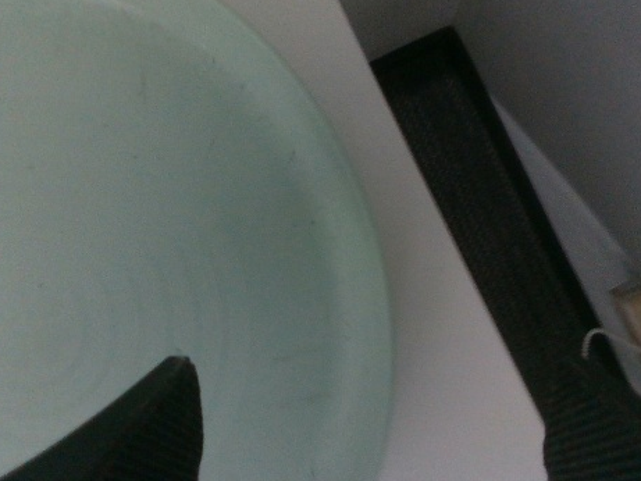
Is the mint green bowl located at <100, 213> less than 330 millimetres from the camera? Yes.
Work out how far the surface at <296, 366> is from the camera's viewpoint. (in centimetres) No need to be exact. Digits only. 16
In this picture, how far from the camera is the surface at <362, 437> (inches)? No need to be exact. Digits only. 6
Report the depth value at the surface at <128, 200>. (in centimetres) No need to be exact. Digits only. 17
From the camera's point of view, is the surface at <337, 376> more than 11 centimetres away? Yes.
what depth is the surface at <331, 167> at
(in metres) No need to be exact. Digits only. 0.16
